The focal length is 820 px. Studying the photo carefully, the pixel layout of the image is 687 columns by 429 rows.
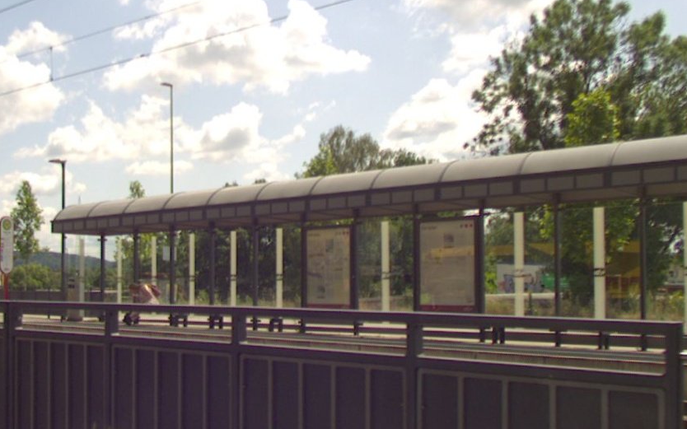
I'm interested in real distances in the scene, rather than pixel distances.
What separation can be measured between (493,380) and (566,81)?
3527 centimetres

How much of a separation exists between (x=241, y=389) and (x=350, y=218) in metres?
6.67

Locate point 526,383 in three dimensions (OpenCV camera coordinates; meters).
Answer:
(2.53, 2.33, 12.15)

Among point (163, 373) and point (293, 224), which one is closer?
point (163, 373)

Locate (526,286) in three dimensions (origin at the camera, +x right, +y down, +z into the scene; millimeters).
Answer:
(3217, 1284, 15609)

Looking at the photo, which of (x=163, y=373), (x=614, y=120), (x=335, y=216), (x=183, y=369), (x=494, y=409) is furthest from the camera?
(x=614, y=120)

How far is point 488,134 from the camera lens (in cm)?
5078

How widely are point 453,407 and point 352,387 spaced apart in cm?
259

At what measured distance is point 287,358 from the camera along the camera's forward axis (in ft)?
47.3

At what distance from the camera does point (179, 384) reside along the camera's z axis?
12090mm

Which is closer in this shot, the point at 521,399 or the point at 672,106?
the point at 521,399

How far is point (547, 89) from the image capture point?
5132cm

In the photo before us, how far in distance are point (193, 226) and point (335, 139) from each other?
52.2 meters

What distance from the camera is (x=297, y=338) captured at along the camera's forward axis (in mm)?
15770

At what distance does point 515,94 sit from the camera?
47.4 metres

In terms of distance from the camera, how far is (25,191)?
54.9 m

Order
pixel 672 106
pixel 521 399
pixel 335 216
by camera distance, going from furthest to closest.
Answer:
pixel 672 106 > pixel 335 216 > pixel 521 399

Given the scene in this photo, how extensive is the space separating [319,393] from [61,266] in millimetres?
11962

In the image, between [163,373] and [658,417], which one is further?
[163,373]

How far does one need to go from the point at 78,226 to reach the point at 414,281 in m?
8.77

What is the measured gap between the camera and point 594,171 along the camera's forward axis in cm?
1340

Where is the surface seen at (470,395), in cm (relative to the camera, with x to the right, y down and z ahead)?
(167, 238, 1142)

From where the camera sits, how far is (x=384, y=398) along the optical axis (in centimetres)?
1065
